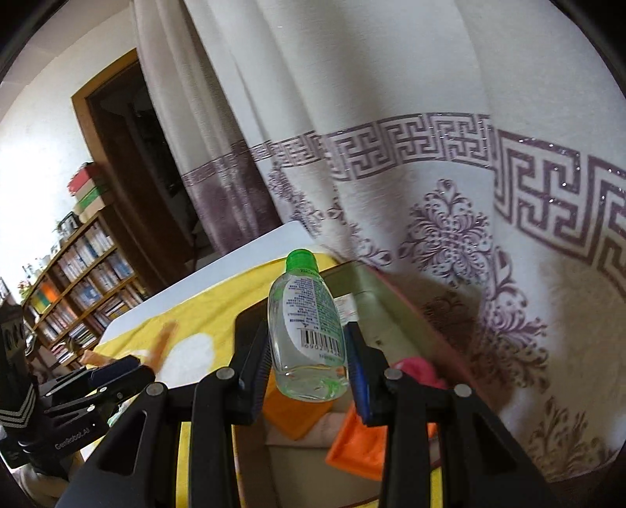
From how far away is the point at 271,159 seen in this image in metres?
0.640

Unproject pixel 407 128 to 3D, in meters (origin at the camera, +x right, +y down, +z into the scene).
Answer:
(0.094, -0.130, 0.184)

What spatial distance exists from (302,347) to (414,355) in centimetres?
16.9

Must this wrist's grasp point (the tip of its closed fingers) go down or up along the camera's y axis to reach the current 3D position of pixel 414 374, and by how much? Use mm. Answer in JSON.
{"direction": "down", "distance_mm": 50}

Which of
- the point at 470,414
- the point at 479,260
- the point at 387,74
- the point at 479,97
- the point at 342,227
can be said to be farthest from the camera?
the point at 342,227

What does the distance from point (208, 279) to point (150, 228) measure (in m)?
1.390

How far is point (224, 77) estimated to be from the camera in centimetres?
48.8

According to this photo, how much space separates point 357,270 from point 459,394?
238mm

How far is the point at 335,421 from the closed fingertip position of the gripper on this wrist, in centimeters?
9.8

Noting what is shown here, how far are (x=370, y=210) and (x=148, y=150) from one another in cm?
354.0

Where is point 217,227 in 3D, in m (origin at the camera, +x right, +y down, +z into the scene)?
(-0.310, -0.134, 0.781)

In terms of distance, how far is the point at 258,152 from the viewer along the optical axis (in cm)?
64.6

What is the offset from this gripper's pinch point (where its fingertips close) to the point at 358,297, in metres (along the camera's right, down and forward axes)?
(0.067, 0.004, 0.182)

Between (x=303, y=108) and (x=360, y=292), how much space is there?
27.9 centimetres

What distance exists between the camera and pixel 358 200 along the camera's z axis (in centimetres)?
22.4

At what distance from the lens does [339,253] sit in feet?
1.451

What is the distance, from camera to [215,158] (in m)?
0.656

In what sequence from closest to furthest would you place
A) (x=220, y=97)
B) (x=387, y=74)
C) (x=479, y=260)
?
1. (x=387, y=74)
2. (x=479, y=260)
3. (x=220, y=97)

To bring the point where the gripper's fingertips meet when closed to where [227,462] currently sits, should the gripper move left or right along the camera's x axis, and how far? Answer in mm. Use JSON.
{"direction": "left", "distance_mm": 21}

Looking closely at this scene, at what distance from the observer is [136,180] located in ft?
5.368

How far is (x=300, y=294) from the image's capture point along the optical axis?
11.6 cm

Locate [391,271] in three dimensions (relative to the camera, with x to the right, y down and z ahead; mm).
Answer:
(96, 6, 265)

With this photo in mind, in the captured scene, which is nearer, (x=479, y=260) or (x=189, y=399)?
(x=189, y=399)

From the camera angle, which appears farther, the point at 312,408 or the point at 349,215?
the point at 349,215

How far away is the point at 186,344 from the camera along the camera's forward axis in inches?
14.82

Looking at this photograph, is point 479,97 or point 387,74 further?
point 387,74

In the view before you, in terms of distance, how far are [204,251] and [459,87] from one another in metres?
2.922
